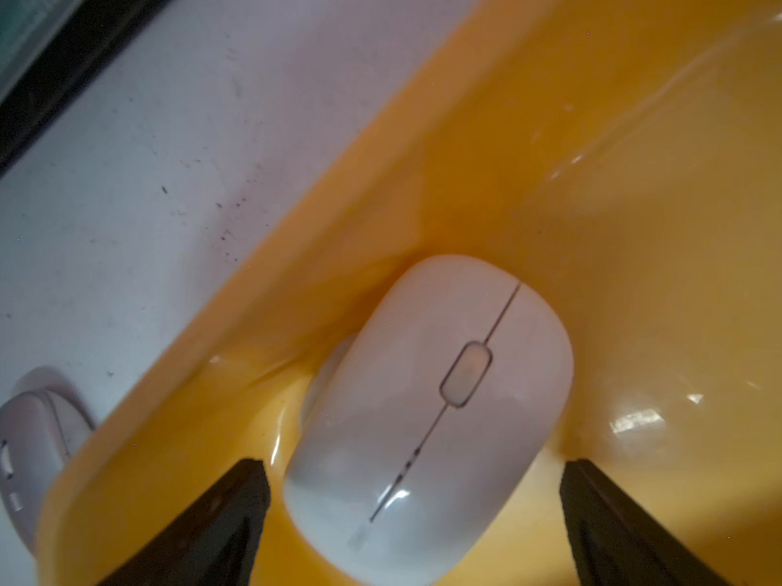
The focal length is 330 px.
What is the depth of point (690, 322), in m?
0.095
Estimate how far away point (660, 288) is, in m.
0.096
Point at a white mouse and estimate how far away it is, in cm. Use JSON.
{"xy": [437, 409], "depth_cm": 8.3}
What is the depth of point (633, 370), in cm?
10.2
